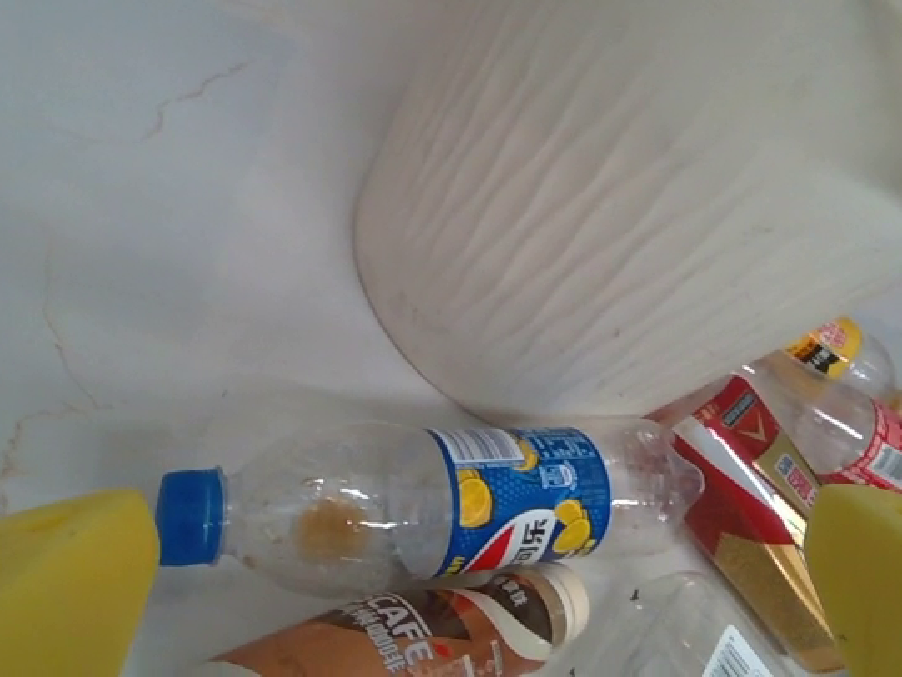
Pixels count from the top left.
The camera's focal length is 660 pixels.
<question>After the brown bottle @ <499, 627> and the blue-capped bottle @ <359, 509> trade places, the blue-capped bottle @ <359, 509> ends up on which side of where it started in the image, right or left?</question>
<answer>Right.</answer>
<question>To make space for a caption beside the brown bottle @ <499, 627>, away from the blue-capped bottle @ <359, 509>, should the image be padded on the left or right edge?</question>
<answer>Right.</answer>
